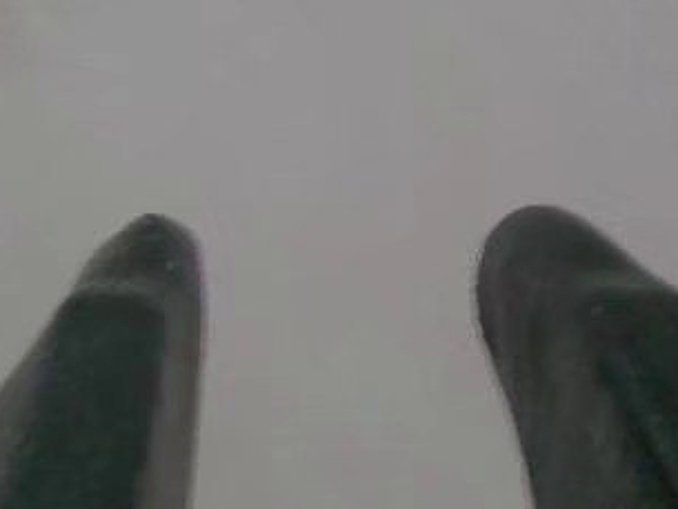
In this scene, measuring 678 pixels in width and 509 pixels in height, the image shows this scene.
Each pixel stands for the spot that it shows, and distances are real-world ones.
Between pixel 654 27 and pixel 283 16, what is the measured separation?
2.70 inches

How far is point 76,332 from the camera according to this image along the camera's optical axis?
2.76 inches

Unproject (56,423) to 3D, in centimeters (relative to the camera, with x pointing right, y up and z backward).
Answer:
(-2.0, -1.2, -6.2)

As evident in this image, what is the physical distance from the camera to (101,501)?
57 mm

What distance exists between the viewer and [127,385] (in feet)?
0.214

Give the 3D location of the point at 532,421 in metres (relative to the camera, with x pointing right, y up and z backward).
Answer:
(0.017, -0.015, -0.085)

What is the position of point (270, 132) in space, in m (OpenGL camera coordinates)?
(-0.015, 0.026, -0.193)

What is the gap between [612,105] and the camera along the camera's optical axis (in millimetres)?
153

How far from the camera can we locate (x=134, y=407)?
64 millimetres

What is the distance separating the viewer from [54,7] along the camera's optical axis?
0.204 metres

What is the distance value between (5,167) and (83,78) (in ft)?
0.180

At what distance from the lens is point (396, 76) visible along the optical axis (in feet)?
0.556

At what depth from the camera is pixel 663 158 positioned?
154 millimetres

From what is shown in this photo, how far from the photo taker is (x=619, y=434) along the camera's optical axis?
68mm
